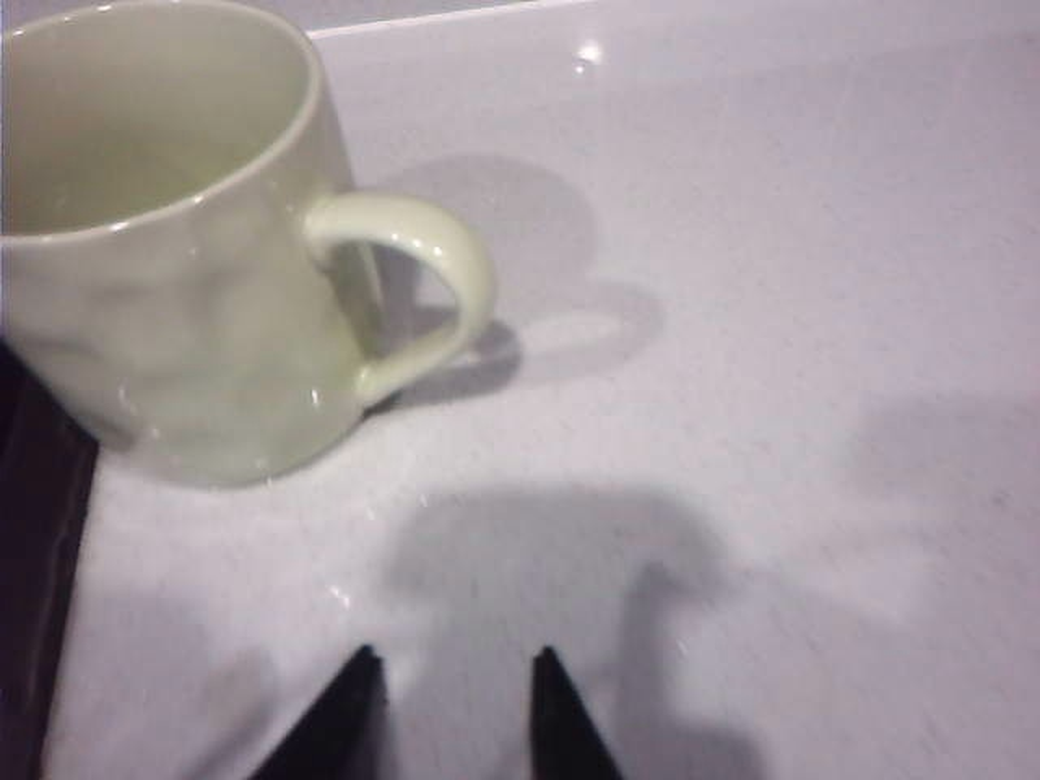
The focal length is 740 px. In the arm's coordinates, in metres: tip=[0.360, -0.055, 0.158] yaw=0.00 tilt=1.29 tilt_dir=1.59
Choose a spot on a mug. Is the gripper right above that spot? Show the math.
Mug: at (192, 283)
Going straight down, the gripper lands: below the picture
Error right in the picture ≈ -0.057 m
Error up in the picture ≈ 0.072 m
Picture right, in the arm's axes = (cos(yaw), sin(yaw)) = (cos(0.00), sin(0.00)) = (1.000, 0.000)
Picture up, in the arm's axes = (-sin(yaw), cos(yaw)) = (0.000, 1.000)
Move = error right × picture right + error up × picture up = -0.057 × (1.000, 0.000) + 0.072 × (0.000, 1.000) = (-0.057, 0.072) m
Goal = tip + move = (0.360, -0.055) + (-0.057, 0.072) = (0.303, 0.017) m
Distance to move = √((-0.057)² + 0.072²) = 0.092 m
Lined up (within 0.02 m)? 0.092 ≥ 0.02, so no
